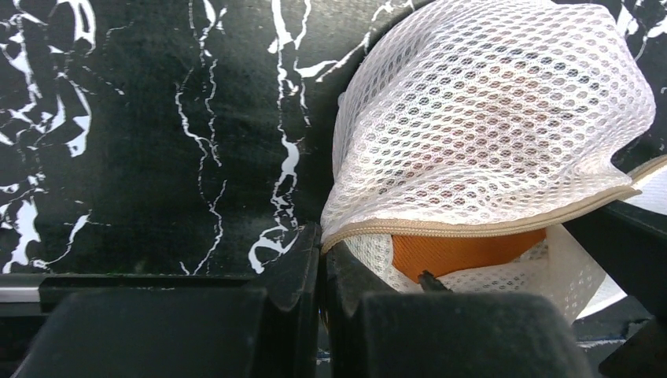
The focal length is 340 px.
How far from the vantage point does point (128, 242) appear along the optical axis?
0.190 metres

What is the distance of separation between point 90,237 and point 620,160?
356mm

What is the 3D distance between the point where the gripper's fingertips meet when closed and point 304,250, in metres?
0.039

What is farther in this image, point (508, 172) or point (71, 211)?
point (71, 211)

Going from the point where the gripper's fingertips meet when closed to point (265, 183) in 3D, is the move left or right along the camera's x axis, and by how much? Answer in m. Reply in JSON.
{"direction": "left", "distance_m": 0.033}

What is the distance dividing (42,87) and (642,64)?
34.5 centimetres

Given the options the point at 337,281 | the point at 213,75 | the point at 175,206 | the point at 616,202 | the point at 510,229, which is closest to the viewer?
the point at 337,281

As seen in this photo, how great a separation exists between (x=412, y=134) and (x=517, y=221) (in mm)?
46

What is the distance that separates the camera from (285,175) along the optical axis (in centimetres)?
19.5

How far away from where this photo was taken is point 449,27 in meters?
0.129

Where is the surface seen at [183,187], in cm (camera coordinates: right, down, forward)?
(-7.8, -0.2, 18.5)

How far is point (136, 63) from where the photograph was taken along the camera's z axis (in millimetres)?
158

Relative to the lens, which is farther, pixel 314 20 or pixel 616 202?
pixel 314 20

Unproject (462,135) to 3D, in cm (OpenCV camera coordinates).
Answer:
(4.9, -2.0, 12.2)

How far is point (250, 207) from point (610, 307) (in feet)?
1.152

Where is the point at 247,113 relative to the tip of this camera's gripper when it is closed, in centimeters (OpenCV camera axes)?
(-3.9, -5.9, 2.8)

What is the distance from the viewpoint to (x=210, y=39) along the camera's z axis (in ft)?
0.529

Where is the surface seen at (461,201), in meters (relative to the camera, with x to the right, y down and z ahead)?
(0.045, 0.003, 0.114)

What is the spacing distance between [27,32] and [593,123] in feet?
0.749

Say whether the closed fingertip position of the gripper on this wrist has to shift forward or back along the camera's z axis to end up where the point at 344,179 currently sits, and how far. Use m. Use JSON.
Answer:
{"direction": "back", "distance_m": 0.018}

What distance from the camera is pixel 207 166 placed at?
18.4 centimetres

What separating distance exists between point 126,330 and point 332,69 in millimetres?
168

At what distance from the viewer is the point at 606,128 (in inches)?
4.67

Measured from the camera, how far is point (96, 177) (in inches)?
6.81

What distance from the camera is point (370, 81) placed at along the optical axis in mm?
148

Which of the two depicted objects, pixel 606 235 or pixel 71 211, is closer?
pixel 606 235

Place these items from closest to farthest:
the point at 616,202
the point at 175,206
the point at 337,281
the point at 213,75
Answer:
the point at 337,281, the point at 616,202, the point at 213,75, the point at 175,206
